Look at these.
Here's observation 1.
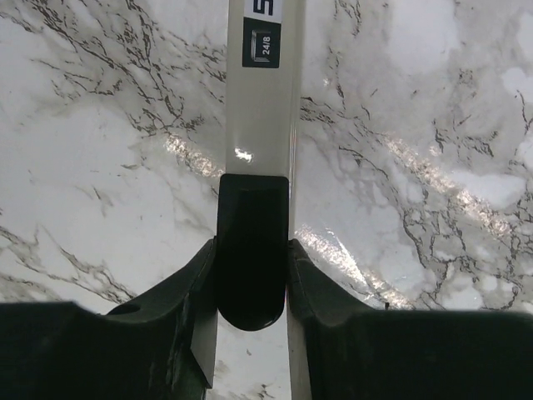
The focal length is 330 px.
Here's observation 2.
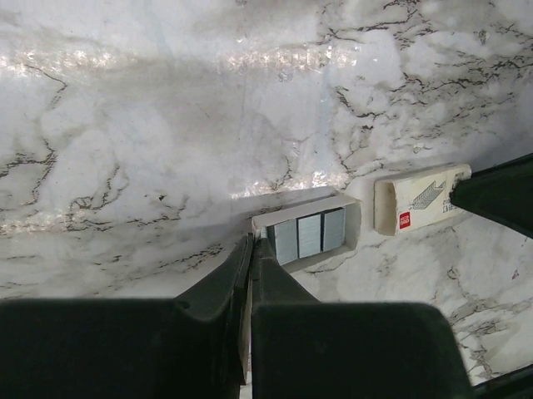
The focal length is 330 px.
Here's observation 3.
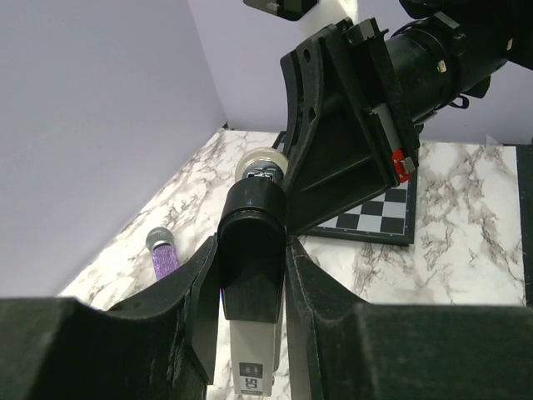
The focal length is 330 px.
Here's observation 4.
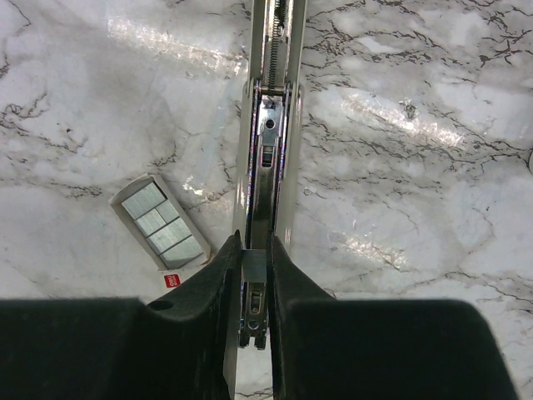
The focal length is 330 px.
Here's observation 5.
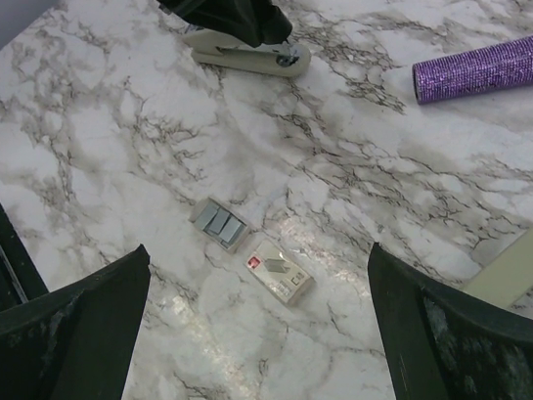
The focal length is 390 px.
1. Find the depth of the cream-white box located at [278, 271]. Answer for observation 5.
32.1 centimetres
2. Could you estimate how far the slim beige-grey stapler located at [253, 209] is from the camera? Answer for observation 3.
12.3 centimetres
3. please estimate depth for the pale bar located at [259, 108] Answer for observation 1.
11.8 centimetres
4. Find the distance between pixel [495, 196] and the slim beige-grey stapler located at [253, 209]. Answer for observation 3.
57.5 centimetres
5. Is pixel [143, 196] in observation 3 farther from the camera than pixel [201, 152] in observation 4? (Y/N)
Y
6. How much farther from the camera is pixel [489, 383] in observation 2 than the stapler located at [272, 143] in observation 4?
14.0 centimetres
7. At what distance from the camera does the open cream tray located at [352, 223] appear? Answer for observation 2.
17.0 centimetres
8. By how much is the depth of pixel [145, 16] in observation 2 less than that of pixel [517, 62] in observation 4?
4.0 centimetres
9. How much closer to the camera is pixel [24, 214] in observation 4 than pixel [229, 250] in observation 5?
15.1 centimetres
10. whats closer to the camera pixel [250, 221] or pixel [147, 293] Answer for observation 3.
Pixel [147, 293]
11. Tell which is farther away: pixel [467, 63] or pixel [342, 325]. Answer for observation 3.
Pixel [467, 63]
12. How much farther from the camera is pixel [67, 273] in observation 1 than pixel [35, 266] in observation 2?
7.0 centimetres
